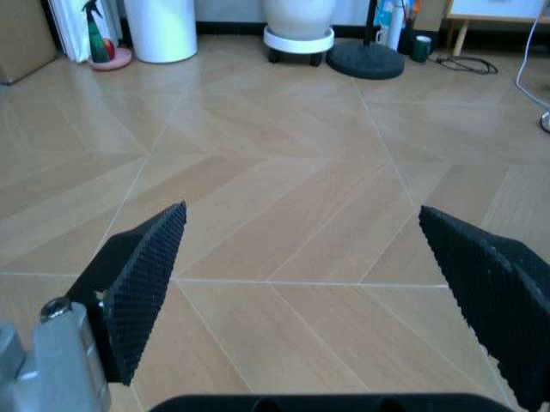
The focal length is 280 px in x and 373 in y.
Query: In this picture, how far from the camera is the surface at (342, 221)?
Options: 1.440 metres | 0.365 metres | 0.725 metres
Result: 0.725 metres
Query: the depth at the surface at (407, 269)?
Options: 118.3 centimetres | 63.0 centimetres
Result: 63.0 centimetres
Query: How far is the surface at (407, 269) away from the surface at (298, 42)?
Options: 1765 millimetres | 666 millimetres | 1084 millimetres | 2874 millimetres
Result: 1084 millimetres
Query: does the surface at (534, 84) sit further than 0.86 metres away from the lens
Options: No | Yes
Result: Yes
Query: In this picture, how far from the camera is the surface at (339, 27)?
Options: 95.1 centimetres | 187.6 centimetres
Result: 187.6 centimetres
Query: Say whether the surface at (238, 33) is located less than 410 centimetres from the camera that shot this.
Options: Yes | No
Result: Yes
